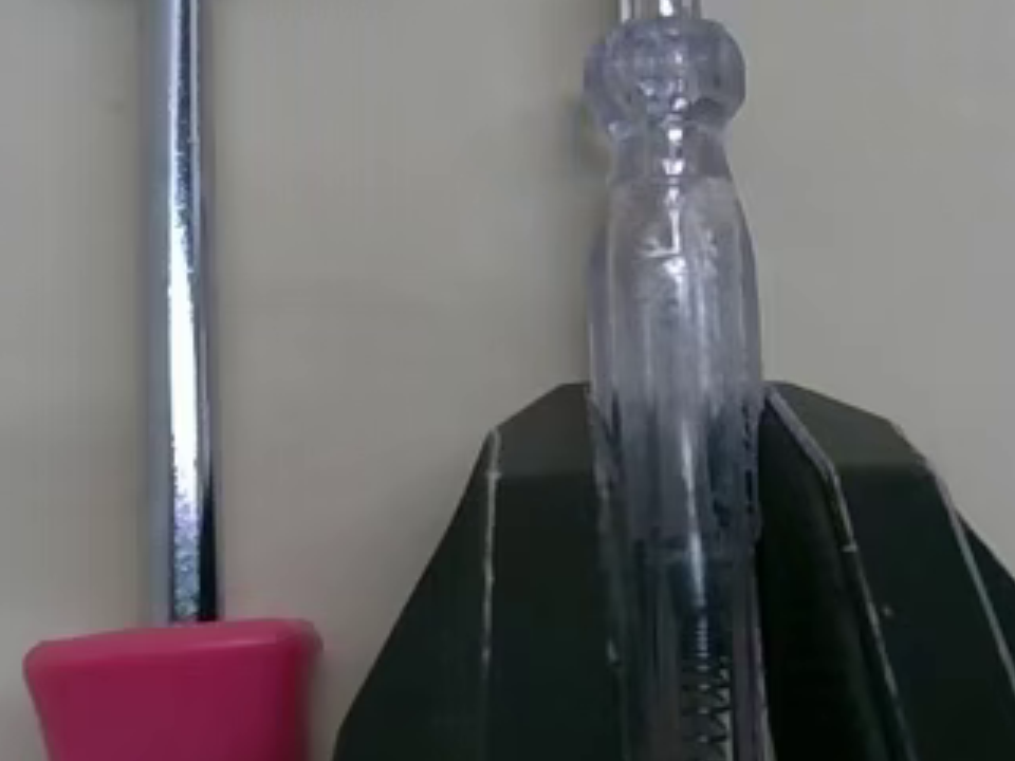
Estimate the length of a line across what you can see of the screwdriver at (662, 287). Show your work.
Real span ≈ 1.3 cm
Opposite edges: (592, 291), (753, 283)
Span in pixels = √((753 - 592)² + (291 - 283)²) = 161 px
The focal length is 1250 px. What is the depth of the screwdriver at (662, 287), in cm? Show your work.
Distance = focal length · real span / span in pixels = 1250 · 1.3 / 161 = 10.1 cm
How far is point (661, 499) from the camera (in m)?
0.092
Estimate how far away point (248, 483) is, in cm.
10.1
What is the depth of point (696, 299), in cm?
9.9
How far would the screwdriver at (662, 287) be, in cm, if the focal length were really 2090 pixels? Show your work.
Distance = focal length · real span / span in pixels = 2090 · 1.3 / 161 = 16.9 cm
